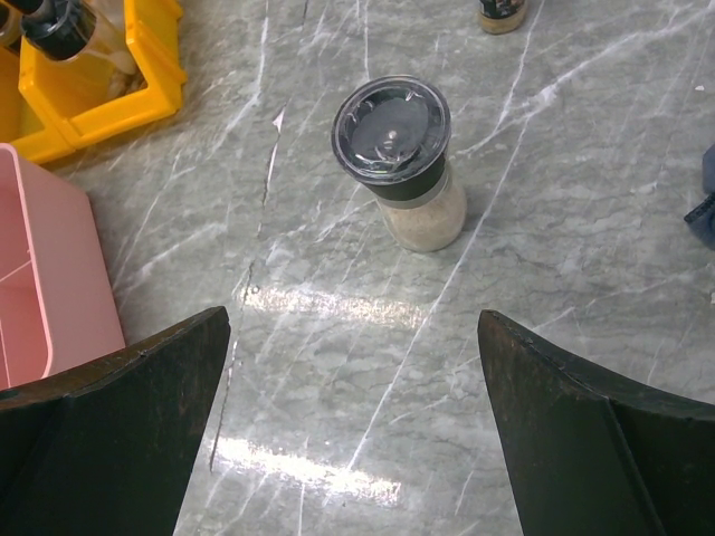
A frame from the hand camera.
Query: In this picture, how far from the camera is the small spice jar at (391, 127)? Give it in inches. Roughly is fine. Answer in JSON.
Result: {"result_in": 9}
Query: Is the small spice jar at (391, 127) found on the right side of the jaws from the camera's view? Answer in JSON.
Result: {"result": true}
